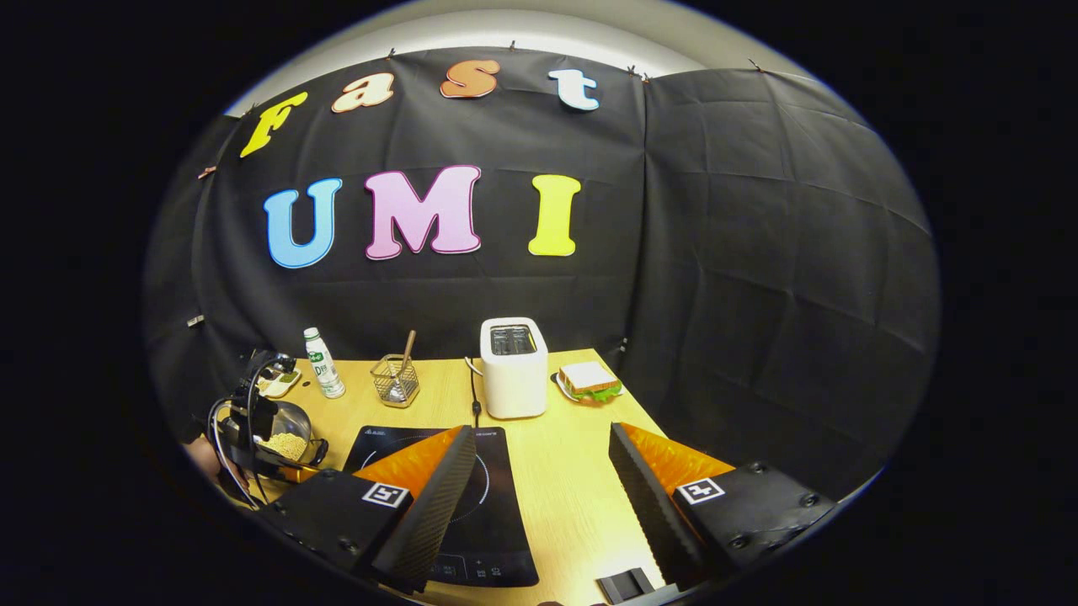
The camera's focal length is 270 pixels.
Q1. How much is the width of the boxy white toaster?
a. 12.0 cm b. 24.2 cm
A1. a

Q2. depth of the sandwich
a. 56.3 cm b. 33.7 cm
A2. a

